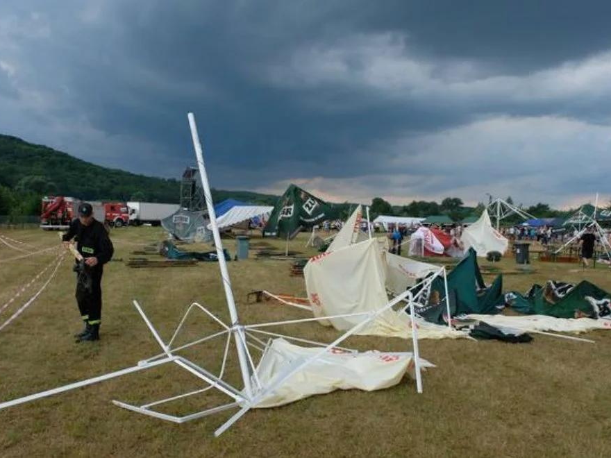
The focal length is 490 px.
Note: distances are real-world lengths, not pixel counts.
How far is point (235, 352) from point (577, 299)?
280 inches

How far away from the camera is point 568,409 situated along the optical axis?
4.97 metres

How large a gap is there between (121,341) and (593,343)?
24.1 ft

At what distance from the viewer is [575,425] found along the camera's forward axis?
15.0 feet

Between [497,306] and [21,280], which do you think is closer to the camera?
[497,306]

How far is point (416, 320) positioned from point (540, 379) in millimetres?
3050

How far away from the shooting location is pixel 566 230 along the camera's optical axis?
141 feet

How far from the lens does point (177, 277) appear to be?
1486 centimetres

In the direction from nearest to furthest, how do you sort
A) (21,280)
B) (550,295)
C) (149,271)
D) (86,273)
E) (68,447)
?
1. (68,447)
2. (86,273)
3. (550,295)
4. (21,280)
5. (149,271)

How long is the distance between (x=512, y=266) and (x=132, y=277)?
16.6m

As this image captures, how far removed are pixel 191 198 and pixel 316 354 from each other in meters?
32.4

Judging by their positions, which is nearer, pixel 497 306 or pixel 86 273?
pixel 86 273

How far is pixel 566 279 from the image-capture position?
58.8 feet

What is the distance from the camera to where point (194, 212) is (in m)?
31.2

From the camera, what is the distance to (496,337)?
7.86m

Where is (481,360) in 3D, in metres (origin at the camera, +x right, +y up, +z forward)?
(2.39, -1.79, 6.65)

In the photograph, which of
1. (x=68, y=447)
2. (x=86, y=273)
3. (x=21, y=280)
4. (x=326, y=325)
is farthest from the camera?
(x=21, y=280)

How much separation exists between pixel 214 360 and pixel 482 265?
728 inches

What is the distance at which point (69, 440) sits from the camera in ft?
13.2

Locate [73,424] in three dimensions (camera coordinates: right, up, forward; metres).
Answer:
(-2.04, -1.72, 4.32)

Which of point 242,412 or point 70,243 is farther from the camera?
point 70,243

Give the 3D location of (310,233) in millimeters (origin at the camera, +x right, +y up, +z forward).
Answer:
(556, -494, 52842)

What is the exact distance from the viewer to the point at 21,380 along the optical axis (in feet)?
17.8
